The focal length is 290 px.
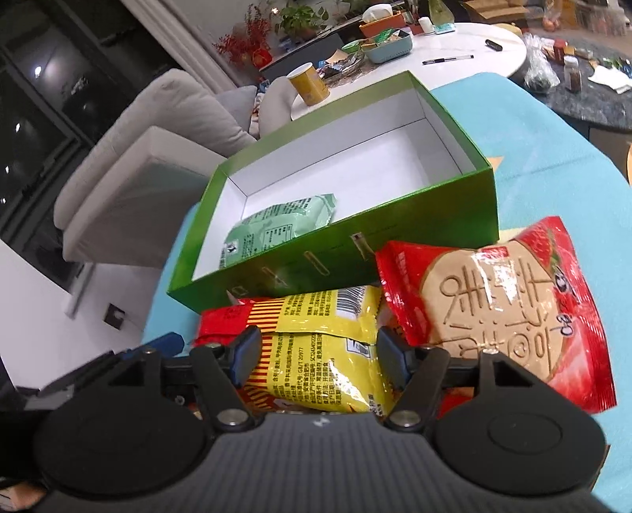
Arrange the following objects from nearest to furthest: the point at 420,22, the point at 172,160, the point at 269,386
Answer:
the point at 269,386, the point at 172,160, the point at 420,22

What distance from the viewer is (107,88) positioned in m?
1.23

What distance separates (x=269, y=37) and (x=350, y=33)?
63.2cm

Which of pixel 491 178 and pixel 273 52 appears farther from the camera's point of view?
pixel 273 52

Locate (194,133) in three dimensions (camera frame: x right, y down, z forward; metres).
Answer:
(-0.246, -0.254, 0.503)

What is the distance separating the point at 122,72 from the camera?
4.096ft

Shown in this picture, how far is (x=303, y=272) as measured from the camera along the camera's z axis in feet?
0.70

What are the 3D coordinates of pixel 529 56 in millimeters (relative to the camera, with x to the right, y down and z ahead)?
(537, -527, 457)

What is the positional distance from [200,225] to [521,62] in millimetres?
751

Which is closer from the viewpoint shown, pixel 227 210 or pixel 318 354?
pixel 318 354

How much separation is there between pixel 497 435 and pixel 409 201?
0.14 m

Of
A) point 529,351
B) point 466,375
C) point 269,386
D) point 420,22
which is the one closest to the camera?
point 466,375

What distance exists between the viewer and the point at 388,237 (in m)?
0.18

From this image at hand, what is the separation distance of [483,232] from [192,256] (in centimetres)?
27.0

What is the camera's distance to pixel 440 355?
0.09 m

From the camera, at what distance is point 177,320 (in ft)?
1.12

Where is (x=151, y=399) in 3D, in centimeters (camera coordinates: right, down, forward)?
(-3.9, 3.2, 5.5)

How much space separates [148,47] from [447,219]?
2493 mm

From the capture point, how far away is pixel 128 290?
3.537ft

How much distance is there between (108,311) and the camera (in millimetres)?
962

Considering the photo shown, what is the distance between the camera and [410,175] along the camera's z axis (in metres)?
0.27

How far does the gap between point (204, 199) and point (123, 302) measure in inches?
39.97

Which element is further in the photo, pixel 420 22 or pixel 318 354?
pixel 420 22
